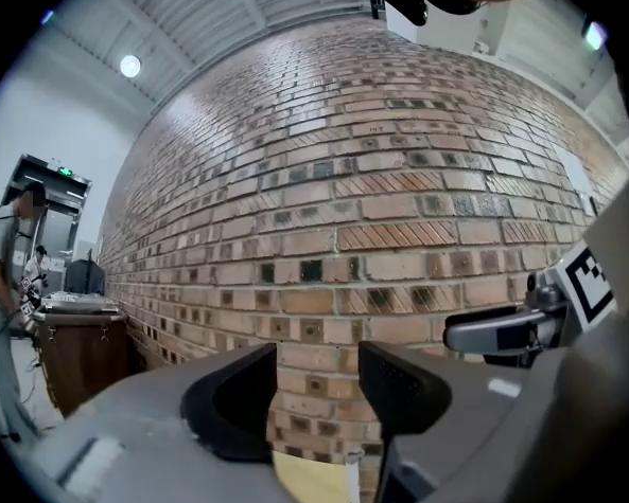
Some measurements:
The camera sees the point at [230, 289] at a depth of 0.365 m.
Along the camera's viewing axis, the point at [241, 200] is 0.414 m out.
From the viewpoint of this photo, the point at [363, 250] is 0.298 m away.
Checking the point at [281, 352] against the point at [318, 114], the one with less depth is the point at [281, 352].
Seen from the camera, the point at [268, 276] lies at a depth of 0.342 m.
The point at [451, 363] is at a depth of 0.043 m.
